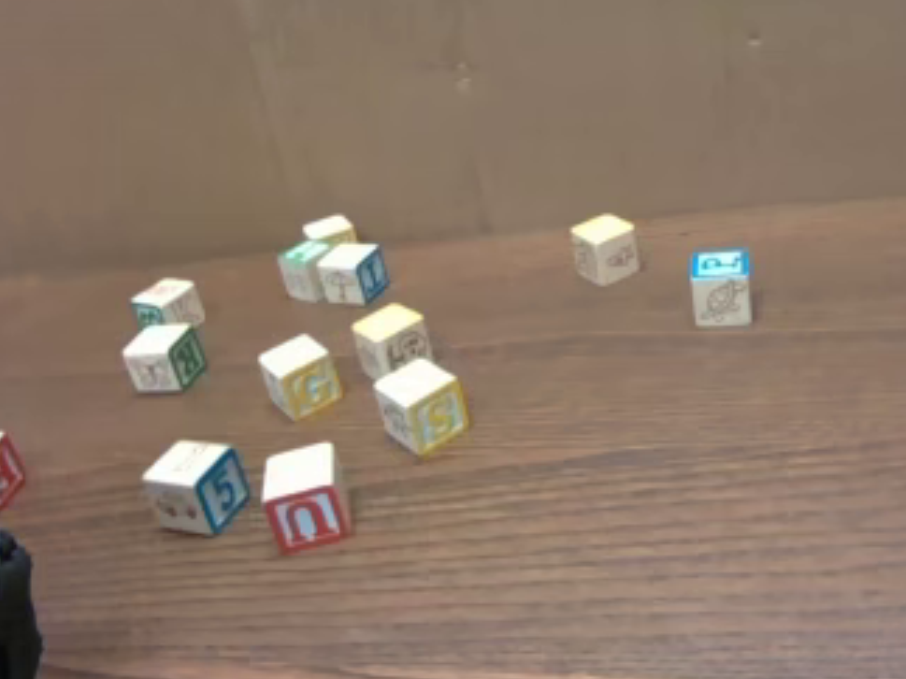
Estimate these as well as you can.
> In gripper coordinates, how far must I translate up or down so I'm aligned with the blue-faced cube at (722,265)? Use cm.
Go 13.7 cm down.
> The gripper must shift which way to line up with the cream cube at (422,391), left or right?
Left.
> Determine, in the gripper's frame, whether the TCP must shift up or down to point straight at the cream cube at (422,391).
Go down.
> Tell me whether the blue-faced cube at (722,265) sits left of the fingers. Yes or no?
no
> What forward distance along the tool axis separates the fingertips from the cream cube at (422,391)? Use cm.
28.8 cm more.
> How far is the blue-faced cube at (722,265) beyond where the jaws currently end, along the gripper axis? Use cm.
36.6 cm along the approach axis.
